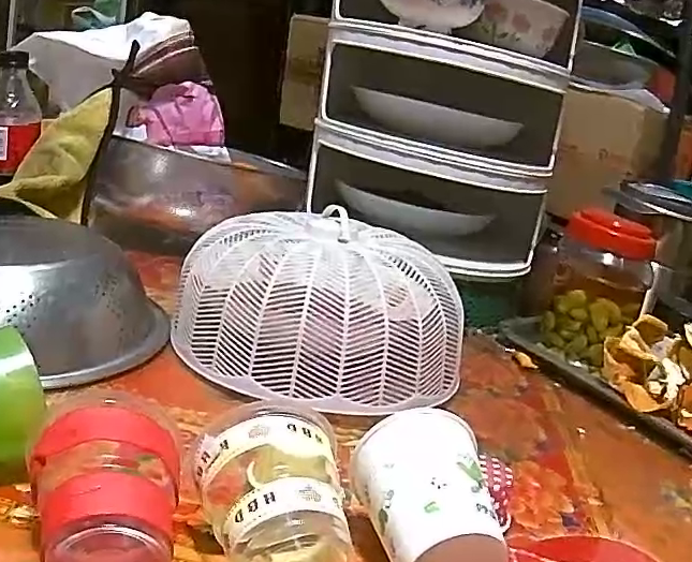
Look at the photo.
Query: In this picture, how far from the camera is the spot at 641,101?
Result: about 107.1cm
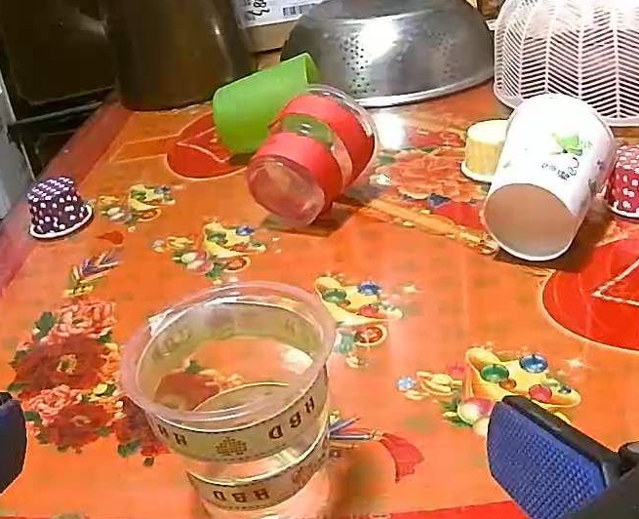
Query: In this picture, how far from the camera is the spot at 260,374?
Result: about 27.5cm
